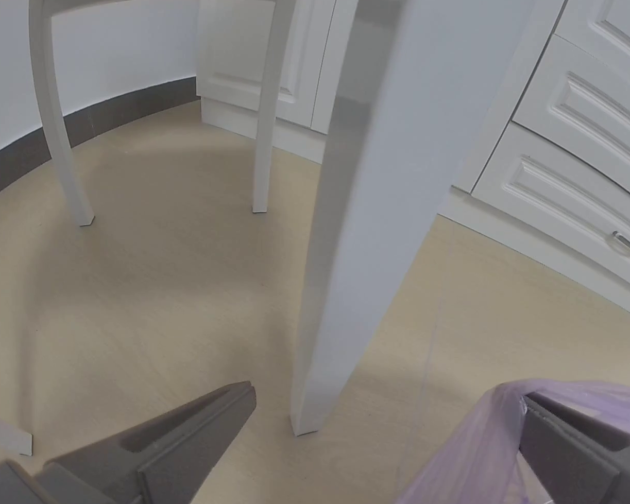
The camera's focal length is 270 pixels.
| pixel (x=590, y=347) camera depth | 33 cm |
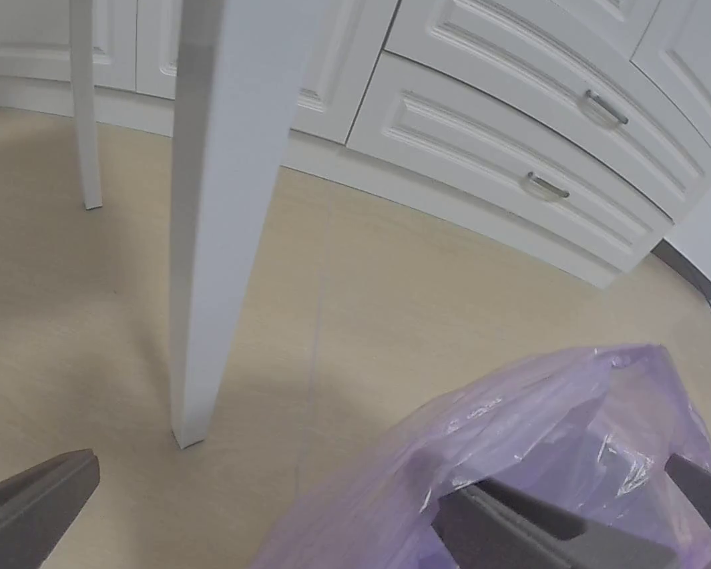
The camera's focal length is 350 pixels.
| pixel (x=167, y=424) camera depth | 28 cm |
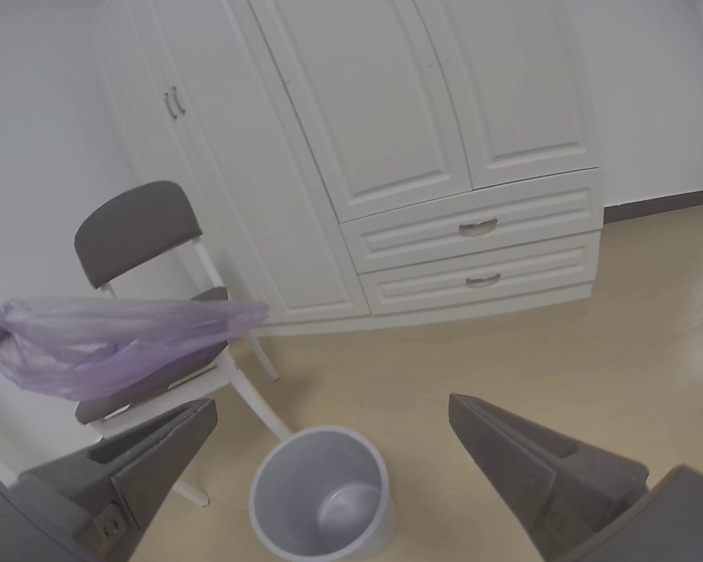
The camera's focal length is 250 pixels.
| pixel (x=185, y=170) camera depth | 77 cm |
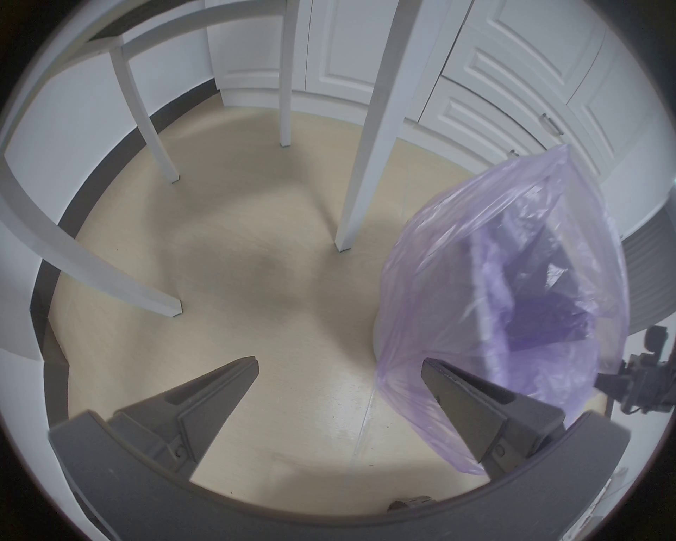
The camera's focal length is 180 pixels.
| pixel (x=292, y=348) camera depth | 27 cm |
